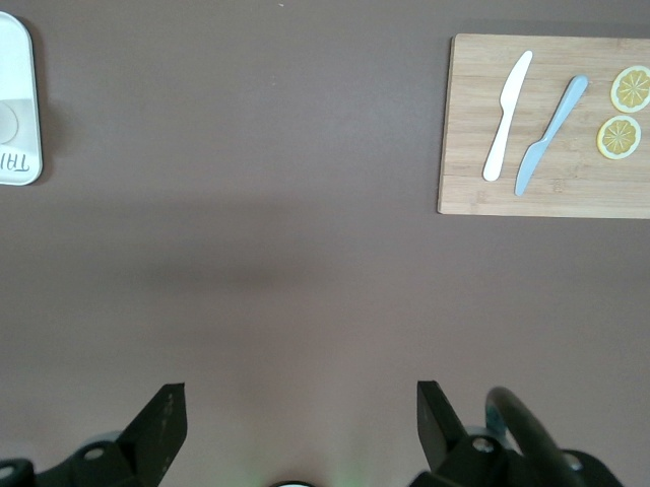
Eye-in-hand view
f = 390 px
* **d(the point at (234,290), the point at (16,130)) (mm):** 373
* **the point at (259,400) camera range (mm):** 640
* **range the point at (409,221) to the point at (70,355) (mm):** 571
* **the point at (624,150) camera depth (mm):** 549
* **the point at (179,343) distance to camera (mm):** 616
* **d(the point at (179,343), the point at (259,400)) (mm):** 159
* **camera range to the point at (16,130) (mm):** 539
